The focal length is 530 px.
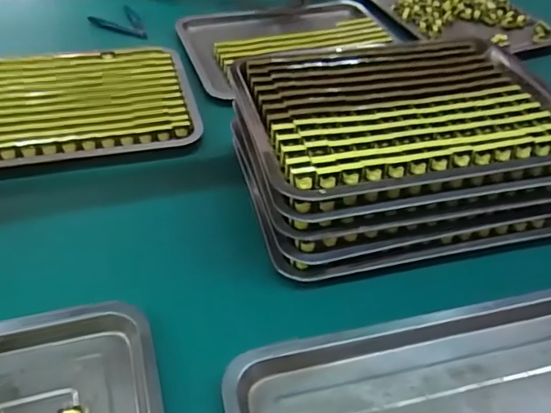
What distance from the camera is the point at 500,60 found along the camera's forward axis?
742mm

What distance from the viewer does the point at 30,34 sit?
1.055m

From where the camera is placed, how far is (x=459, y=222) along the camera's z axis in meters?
0.606

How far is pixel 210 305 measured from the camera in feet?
2.617

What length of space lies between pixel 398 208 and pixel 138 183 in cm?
38.8

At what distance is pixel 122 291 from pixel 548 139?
59.0 cm

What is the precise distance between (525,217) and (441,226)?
4.46 inches

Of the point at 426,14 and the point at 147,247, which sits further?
the point at 426,14

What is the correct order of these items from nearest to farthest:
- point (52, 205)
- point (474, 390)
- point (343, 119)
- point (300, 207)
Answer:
1. point (474, 390)
2. point (300, 207)
3. point (343, 119)
4. point (52, 205)

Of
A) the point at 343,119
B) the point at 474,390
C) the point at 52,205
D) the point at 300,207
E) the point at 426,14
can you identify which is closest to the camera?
the point at 474,390

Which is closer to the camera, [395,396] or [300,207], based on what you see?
[395,396]

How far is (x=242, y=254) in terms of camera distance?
79.4cm

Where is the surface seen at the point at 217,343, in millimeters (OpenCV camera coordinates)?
(-86, 204, 787)

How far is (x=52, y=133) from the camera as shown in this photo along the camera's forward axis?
2.350 ft

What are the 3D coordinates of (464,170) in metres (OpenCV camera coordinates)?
(0.203, -0.038, 0.560)

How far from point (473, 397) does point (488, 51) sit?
1.674 ft

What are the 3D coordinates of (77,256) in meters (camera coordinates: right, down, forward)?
(-0.278, 0.071, 0.749)

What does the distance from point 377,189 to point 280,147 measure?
109mm

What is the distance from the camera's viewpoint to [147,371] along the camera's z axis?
0.462 m

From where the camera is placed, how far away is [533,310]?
0.522m

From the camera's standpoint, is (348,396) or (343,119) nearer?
(348,396)

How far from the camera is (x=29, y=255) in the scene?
2.354 feet

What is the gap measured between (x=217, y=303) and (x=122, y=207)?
7.84 inches
